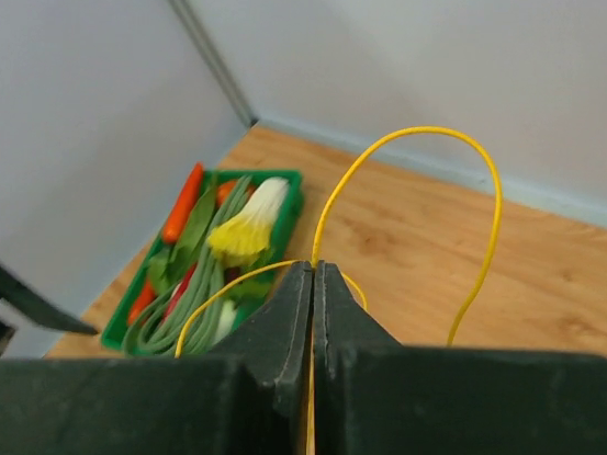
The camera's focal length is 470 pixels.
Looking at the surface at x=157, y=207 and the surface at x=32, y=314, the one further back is the surface at x=157, y=207.
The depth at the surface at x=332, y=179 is 87.7 cm.
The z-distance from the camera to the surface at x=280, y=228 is 77.2 cm.
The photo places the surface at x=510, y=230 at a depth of 68.0 cm.
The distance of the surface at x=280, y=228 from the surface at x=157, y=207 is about 37.6 cm.
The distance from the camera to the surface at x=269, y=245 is 73.6 cm.
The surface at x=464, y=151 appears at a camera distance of 73.3 cm.
